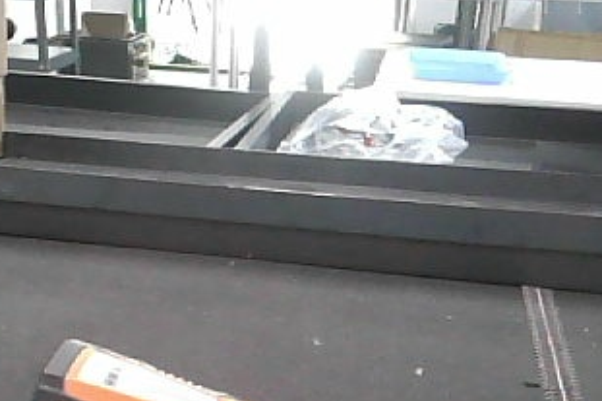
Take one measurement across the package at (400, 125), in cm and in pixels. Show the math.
True size ≈ 28.8 cm
Endpoints: (306, 119), (463, 130)
Size in the image = sqrt((463 - 306)^2 + (130 - 119)^2) = 157 px
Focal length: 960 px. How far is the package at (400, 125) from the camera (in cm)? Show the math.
Distance from the camera = focal length * true size / size in the image = 960 * 28.8 / 157 = 176.1 cm
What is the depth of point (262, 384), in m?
0.751
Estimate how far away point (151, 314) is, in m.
0.867
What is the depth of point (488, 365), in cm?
79.2
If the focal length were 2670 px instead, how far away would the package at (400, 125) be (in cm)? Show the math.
Distance from the camera = focal length * true size / size in the image = 2670 * 28.8 / 157 = 489.8 cm
